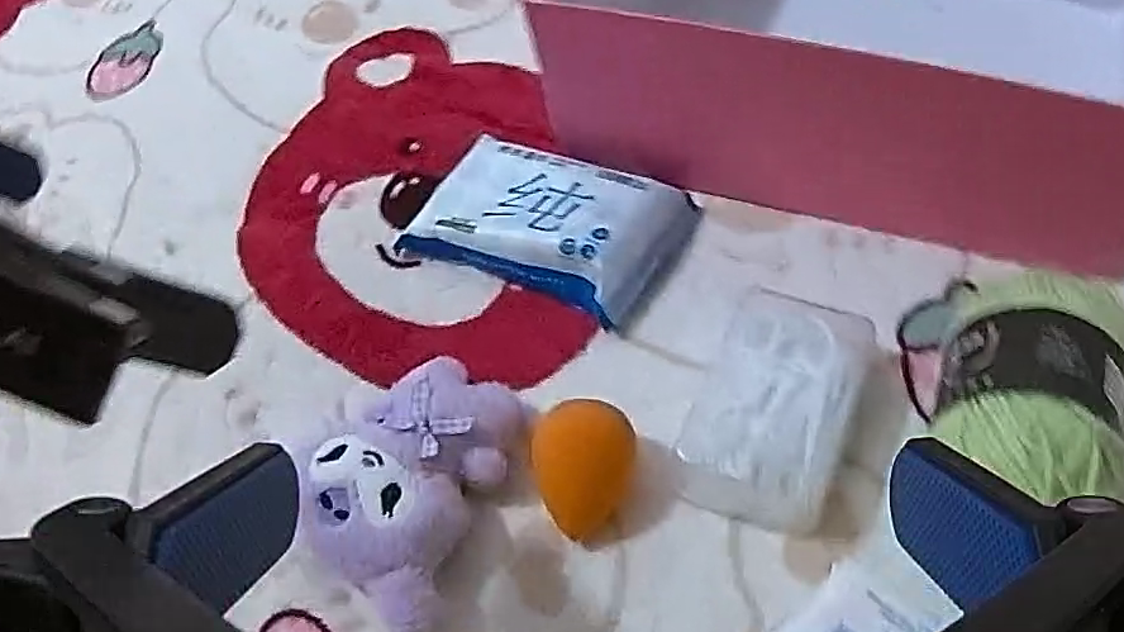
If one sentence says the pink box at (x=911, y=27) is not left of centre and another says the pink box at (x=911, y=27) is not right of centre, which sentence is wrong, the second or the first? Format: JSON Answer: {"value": "the second"}
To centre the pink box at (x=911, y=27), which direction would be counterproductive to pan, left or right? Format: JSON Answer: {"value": "left"}
